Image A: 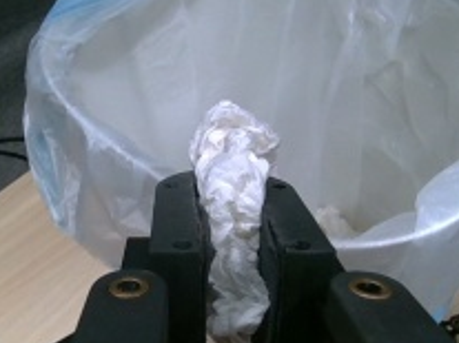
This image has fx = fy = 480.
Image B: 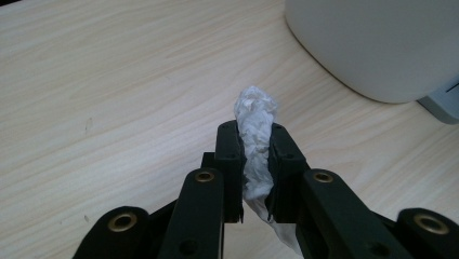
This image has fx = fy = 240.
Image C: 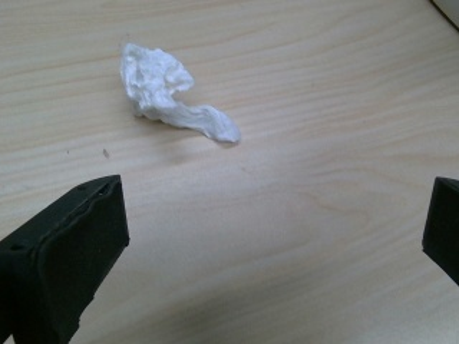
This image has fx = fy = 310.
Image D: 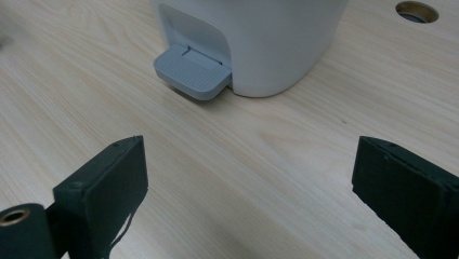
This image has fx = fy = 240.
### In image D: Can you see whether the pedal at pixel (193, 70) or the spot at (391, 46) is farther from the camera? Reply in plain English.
The spot at (391, 46) is the more distant one.

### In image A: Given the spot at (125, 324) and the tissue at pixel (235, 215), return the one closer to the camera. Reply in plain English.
It looks like the spot at (125, 324) is nearer.

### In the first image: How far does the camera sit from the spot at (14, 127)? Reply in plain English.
Around 141.9 cm.

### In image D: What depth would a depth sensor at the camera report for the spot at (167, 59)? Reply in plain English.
It's 21.5 cm away.

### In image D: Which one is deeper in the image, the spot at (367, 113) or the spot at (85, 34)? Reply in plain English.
That's the spot at (85, 34).

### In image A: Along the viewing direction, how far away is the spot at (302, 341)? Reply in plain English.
Looks like 8.3 cm.

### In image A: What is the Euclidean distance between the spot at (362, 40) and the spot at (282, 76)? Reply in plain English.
I get 6.5 cm.

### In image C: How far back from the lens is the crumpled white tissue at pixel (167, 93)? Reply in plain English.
14.7 cm or so.

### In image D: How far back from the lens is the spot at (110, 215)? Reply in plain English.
Estimated at 6.7 cm.

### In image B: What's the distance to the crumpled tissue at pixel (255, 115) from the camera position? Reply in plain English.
I'd estimate 10.8 cm.

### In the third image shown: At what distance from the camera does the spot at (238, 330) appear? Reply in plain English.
Approximately 12.5 cm.

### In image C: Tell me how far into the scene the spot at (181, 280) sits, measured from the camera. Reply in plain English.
Roughly 13.4 cm.

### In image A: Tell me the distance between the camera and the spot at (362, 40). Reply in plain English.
That's 28.1 cm.

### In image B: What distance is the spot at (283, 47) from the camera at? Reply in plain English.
I'd say 25.0 cm.

